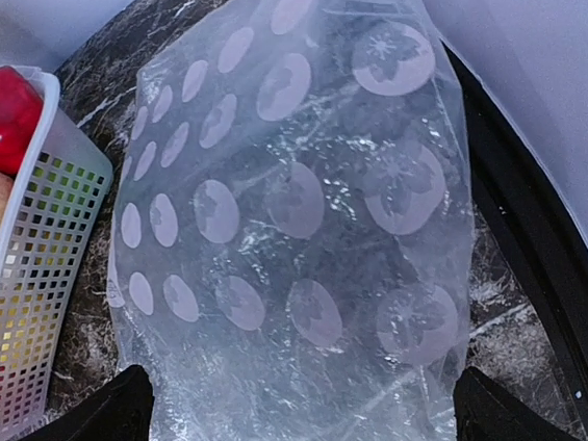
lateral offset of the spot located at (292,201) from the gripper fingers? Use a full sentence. Centering the tool tip on the spot located at (292,201) calls for a sideways translation of 4 mm to the left.
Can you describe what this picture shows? A see-through plastic sheet or bag with pale round spots lies on a dark speckled surface, next to a light-coloured basket with holes that has something red in it.
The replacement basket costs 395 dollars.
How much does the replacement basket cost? The replacement basket costs 395 dollars.
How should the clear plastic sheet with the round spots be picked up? Pinch it gently by an edge and lift slowly, since it is thin and floppy.
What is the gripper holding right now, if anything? Nothing that can be seen.
